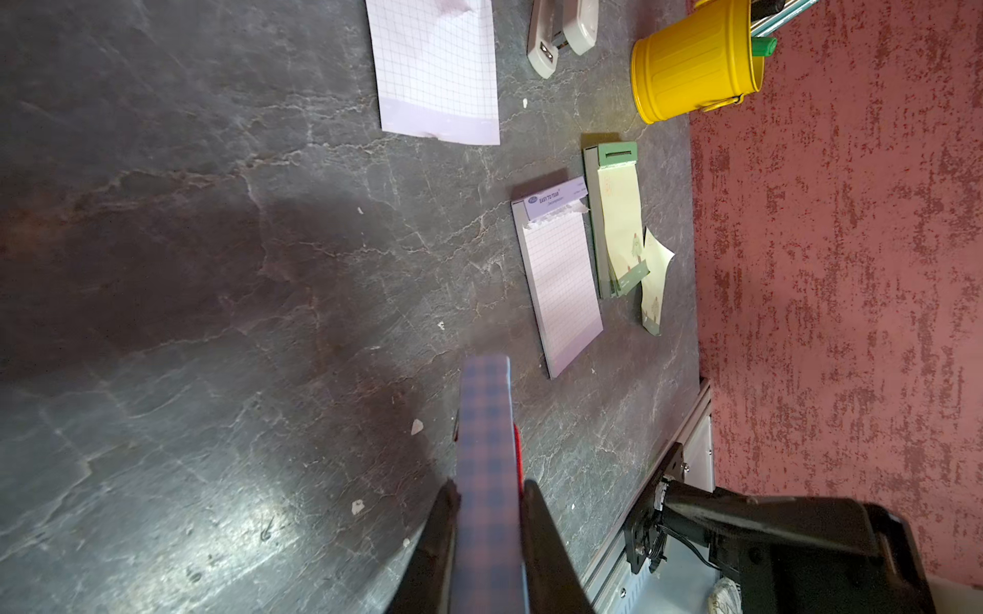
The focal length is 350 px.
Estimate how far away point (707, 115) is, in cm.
61.2
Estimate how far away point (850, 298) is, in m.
0.538
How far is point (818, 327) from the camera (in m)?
0.571
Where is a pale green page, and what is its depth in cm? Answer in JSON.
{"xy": [657, 254], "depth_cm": 48.2}
